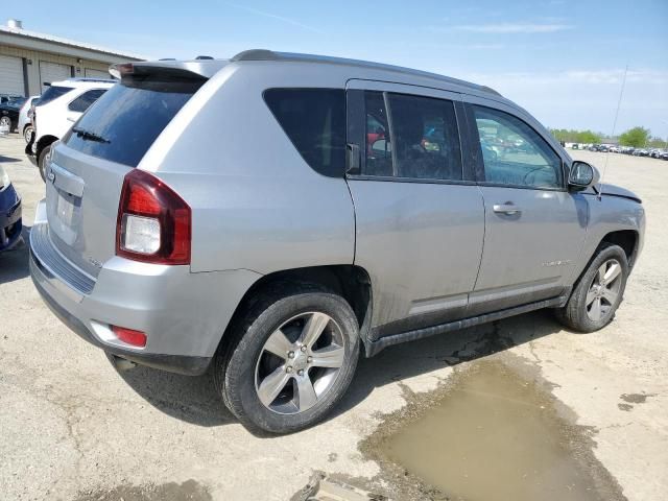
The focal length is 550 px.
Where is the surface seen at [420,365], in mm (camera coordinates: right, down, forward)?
(638, 854, 4043)

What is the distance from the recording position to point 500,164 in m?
3.76

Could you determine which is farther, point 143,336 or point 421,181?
point 421,181

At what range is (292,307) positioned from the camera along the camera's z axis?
2.78m

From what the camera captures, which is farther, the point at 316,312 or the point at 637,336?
the point at 637,336

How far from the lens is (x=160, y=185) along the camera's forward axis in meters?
2.37

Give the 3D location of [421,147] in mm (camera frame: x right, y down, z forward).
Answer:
(531, -626, 3324)

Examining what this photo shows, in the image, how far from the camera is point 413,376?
3.87 m

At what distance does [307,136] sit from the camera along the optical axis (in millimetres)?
2818

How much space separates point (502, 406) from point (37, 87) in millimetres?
35046

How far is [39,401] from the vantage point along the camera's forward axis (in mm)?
3074

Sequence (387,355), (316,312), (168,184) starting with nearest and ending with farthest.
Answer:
(168,184) < (316,312) < (387,355)

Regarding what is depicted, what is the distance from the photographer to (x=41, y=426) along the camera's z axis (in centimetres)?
286

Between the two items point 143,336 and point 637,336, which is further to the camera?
point 637,336

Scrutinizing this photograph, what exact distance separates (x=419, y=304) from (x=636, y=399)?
5.91ft

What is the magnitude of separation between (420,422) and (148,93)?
2.42 meters

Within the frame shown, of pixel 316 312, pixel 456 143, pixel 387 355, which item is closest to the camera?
pixel 316 312

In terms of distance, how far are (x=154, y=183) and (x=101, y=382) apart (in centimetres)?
161

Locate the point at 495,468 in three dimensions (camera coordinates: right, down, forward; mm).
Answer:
(863, 1165, 2922)

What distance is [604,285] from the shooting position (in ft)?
16.0

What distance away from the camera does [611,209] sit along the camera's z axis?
14.8ft

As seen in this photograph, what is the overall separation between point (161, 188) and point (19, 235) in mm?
3457

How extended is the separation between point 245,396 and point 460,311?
5.26 feet
